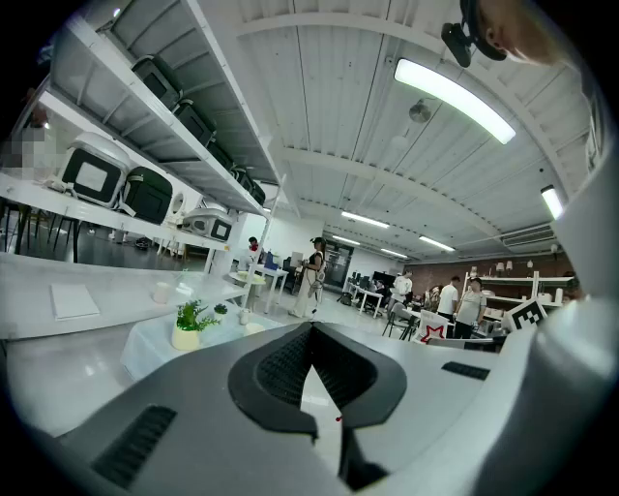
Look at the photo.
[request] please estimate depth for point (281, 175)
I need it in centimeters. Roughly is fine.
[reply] ~279 centimeters
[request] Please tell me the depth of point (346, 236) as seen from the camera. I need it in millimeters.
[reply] ~4788 millimeters
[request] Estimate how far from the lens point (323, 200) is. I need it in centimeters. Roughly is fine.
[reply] ~399 centimeters
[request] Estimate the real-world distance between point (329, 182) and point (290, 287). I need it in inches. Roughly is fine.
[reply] ~127 inches
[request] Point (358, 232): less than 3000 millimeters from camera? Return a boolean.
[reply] false
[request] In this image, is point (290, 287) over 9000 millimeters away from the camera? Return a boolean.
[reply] false
